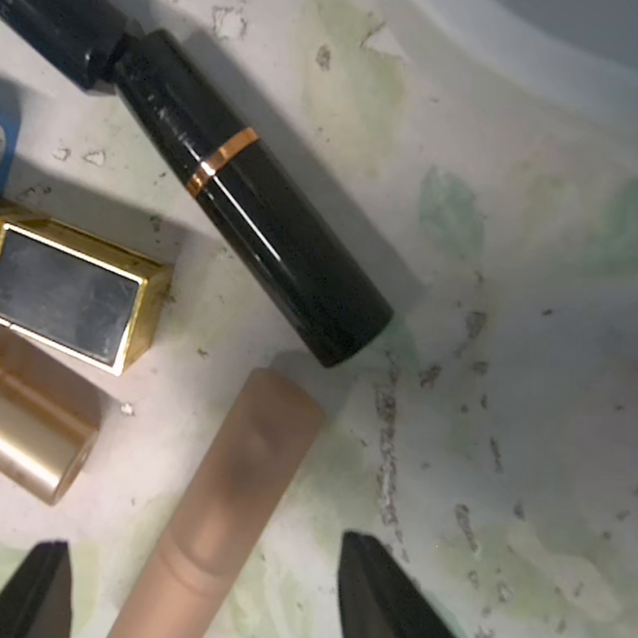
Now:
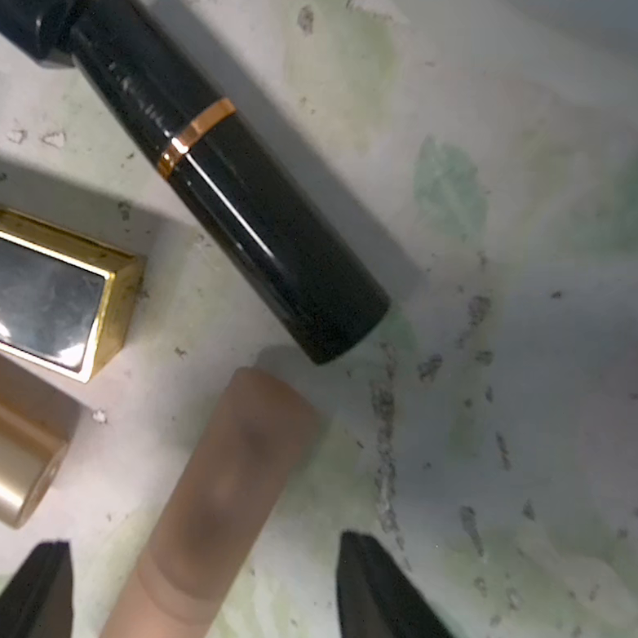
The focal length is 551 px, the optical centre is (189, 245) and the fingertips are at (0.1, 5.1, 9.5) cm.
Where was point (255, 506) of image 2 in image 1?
[265, 497]
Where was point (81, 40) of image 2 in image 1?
[124, 73]
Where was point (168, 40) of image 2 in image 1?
[200, 75]
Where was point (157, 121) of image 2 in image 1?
[188, 147]
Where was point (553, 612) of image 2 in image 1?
[540, 606]
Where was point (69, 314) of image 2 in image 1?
[106, 314]
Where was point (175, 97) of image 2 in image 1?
[205, 126]
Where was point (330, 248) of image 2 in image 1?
[339, 264]
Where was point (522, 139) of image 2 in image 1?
[518, 170]
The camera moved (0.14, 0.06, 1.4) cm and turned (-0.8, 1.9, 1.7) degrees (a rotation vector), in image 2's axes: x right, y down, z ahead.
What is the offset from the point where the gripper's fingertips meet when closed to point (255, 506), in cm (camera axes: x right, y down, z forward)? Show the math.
Same point in image 1: (265, 497)
Lens distortion: small, but non-square pixels can throw off triangulation
Depth ≈ 11.5 cm
Right of the camera ≈ 1.4 cm
Down from the camera ≈ 5.1 cm
From the fingertips = (right, down, depth) - fingertips = (1.4, 5.1, 11.5) - (0.1, 5.1, 9.5) = (1.3, 0.0, 2.0) cm
Would the fingertips close on that exact spot? no
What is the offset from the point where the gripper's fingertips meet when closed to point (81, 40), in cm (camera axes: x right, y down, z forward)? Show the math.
Same point in image 1: (124, 73)
Lens distortion: small
With the camera's turn undone = (124, 73) rotated by (0.8, -1.9, -1.7) degrees = (100, 66)
Parallax in y = 66 - 40 = 26 px
Pixels from centre = 66 - 245 = -179 px
Depth = (focal length × move down - pixels from centre × move ahead) / parallax = (551 × 0.06 - (-179) × 1.4) / 26 = (33.06 - (-250.6)) / 26 = 283.66 / 26 = 10.9 cm
Right of the camera ≈ -2.1 cm
Down from the camera ≈ -3.8 cm
From the fingertips = (right, down, depth) - fingertips = (-2.1, -3.8, 10.9) - (0.1, 5.1, 9.5) = (-2.2, -8.9, 1.4) cm
Would the fingertips close on that exact spot? no
